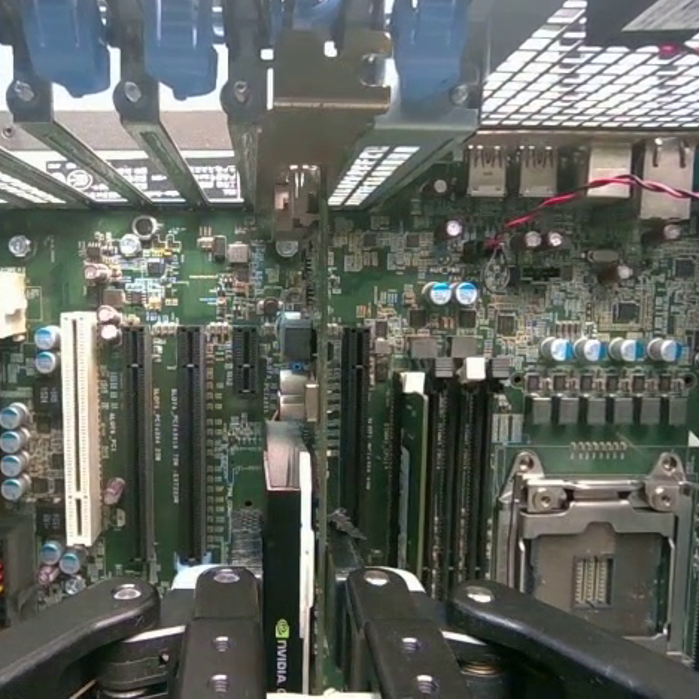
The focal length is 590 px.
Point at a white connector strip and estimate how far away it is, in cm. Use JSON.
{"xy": [79, 325], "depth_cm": 21.1}
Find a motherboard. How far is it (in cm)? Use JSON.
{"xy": [500, 386], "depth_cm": 20.9}
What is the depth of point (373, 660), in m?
0.080
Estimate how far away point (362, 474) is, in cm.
22.2
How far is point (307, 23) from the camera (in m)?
0.098
